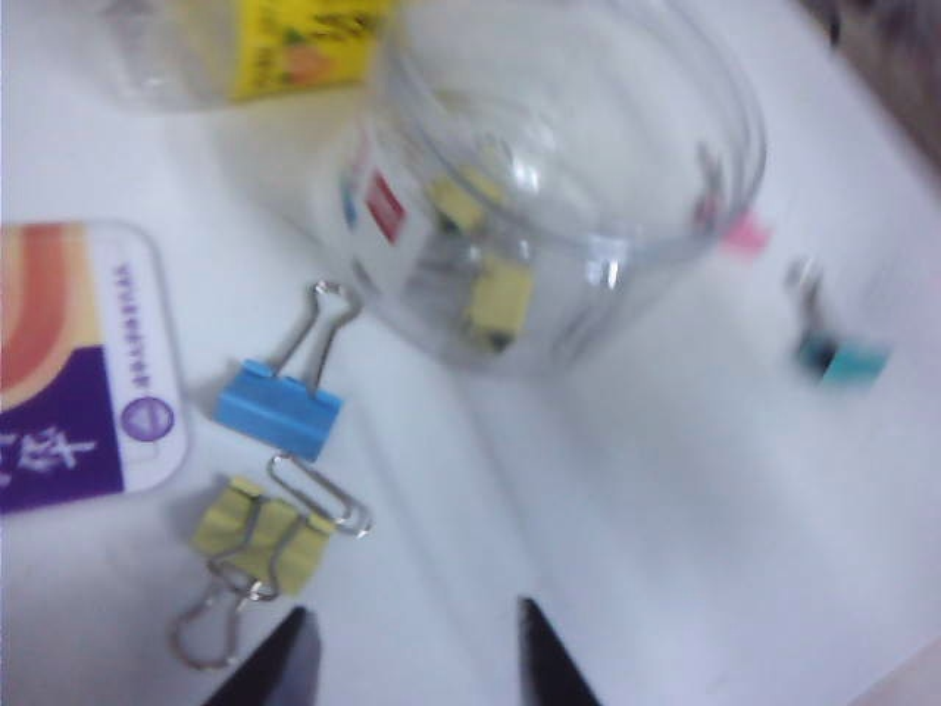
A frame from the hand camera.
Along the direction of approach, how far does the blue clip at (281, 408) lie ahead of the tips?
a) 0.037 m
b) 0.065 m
b)
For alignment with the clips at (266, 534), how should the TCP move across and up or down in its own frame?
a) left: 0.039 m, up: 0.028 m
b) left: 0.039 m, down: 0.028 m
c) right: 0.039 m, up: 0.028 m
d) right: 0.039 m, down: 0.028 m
b)
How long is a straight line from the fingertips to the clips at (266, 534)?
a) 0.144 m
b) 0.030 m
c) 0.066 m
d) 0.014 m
c)
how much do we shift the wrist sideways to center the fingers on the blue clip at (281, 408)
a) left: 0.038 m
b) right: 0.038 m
a)
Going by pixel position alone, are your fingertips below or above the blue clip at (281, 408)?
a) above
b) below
b)
